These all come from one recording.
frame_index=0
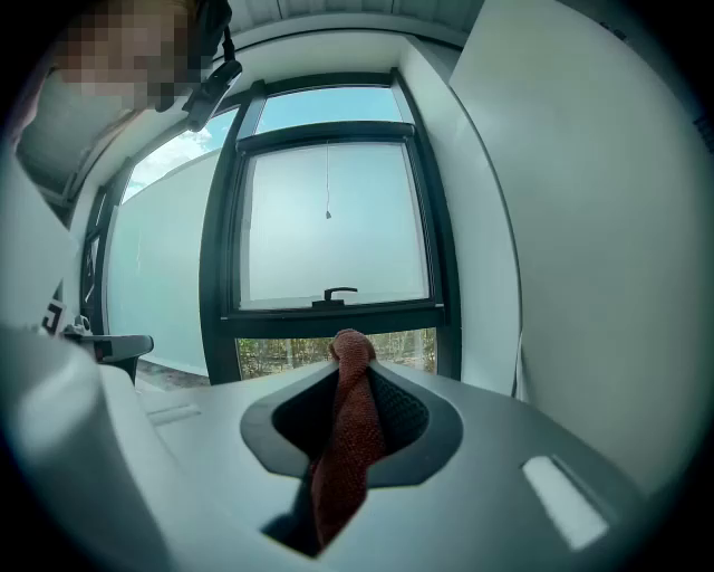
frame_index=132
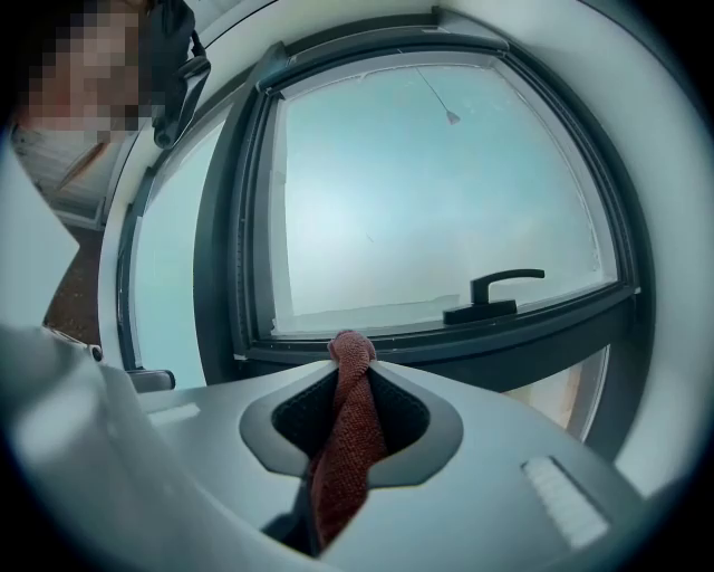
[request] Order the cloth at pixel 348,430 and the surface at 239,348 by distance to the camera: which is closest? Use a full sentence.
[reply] The cloth at pixel 348,430 and the surface at 239,348 differ in depth, and the closer of them is the cloth at pixel 348,430.
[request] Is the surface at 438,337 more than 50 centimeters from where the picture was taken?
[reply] no
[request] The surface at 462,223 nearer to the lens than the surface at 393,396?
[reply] no
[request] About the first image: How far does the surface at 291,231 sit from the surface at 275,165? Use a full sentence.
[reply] A string stretched from the surface at 275,165 to the surface at 291,231 would measure 37.9 centimeters.
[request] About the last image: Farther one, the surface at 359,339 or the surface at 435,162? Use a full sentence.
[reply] Comparing how far the surface at 359,339 and the surface at 435,162 are from the camera, the farther is the surface at 435,162.
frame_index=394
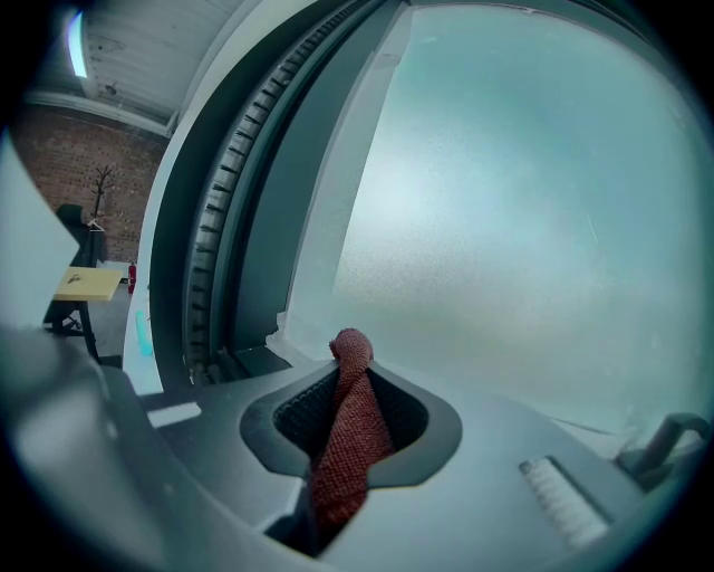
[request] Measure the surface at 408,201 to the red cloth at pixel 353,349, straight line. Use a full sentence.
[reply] In the real scene, the surface at 408,201 and the red cloth at pixel 353,349 are separated by 10.5 centimeters, point to point.
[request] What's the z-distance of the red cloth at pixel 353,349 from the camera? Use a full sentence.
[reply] In this image, the depth of the red cloth at pixel 353,349 is roughly 9.8 centimeters.
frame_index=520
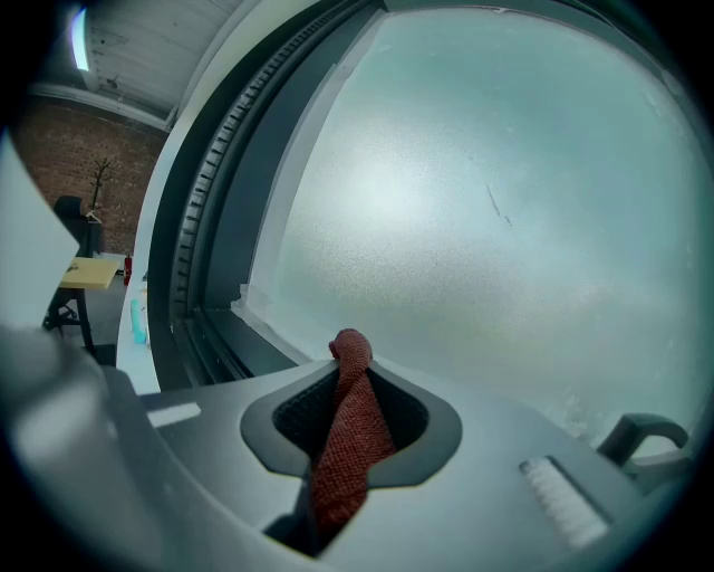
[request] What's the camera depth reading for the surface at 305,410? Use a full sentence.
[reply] In this image, the depth of the surface at 305,410 is roughly 6.2 centimeters.
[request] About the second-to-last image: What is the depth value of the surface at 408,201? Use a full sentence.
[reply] Relative to the camera, the surface at 408,201 sits at a depth of 10.9 centimeters.
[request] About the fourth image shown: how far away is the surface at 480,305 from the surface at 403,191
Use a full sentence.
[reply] A string stretched from the surface at 403,191 to the surface at 480,305 would measure 9.2 centimeters.
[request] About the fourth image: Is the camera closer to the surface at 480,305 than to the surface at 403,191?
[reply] yes
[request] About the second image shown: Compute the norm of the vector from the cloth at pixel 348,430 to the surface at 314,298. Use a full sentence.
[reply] Taking depth into account, the cloth at pixel 348,430 and the surface at 314,298 are 26.0 centimeters apart.
